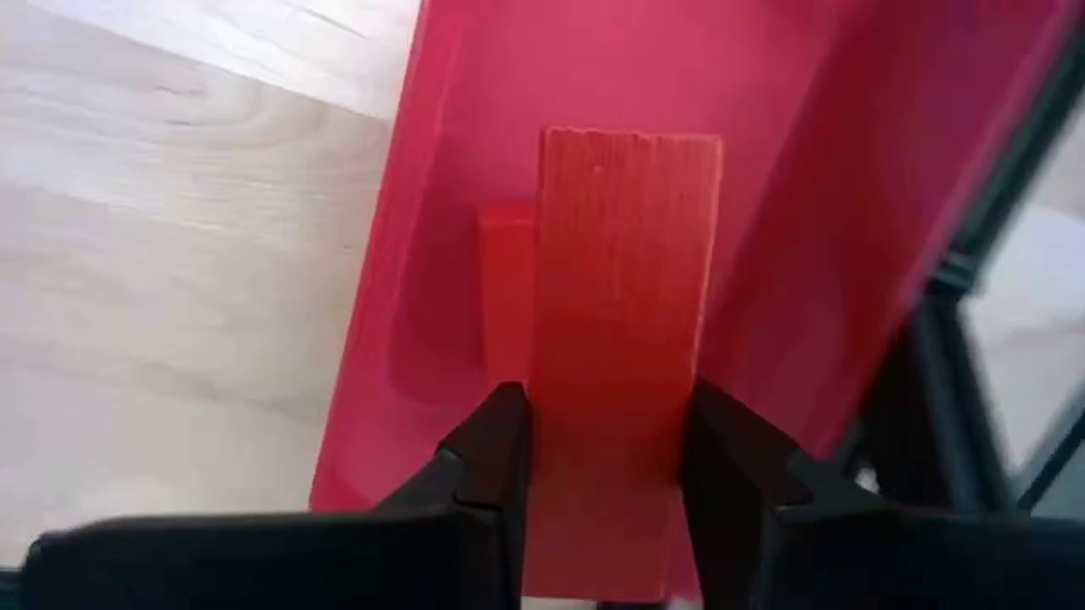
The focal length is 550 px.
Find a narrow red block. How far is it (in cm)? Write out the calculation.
Pixel: (631, 183)
Edge pixels: (533, 360), (694, 369)
Apparent size = sqrt((694 - 533)^2 + (369 - 360)^2) = 161 px
Physical size: about 2.6 cm
Depth = focal length * physical size / apparent size = 550 * 2.6 / 161 = 8.9 cm
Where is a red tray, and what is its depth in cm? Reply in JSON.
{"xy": [860, 95], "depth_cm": 15.6}
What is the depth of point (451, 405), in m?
0.189
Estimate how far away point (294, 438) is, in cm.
19.1
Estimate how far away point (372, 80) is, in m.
0.154
